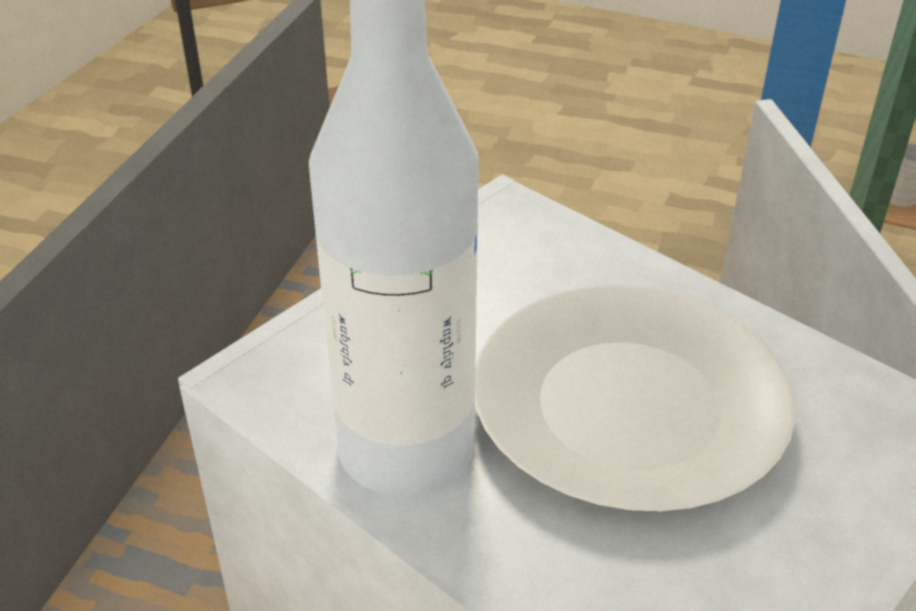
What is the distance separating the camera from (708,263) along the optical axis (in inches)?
105.33

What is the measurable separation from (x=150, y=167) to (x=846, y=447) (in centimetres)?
57.0

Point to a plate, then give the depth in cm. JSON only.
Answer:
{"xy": [634, 397], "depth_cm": 63.8}

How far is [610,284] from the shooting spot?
0.724 m

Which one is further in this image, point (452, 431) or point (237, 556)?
point (237, 556)

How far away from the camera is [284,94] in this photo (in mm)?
1096

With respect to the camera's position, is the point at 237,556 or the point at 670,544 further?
the point at 237,556

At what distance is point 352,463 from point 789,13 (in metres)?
2.087

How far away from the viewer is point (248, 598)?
2.469 feet

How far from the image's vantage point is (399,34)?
441 mm

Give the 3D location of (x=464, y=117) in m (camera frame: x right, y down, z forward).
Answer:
(0.018, -0.541, 3.194)

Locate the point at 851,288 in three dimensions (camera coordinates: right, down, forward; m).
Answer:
(0.280, -0.012, 0.787)

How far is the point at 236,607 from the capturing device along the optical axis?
2.565 feet

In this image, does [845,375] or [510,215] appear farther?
[510,215]

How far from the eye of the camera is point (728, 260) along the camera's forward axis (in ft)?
3.290

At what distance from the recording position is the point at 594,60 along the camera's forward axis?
3460 mm

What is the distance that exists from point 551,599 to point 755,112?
0.518 m

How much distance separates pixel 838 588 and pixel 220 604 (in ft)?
1.672
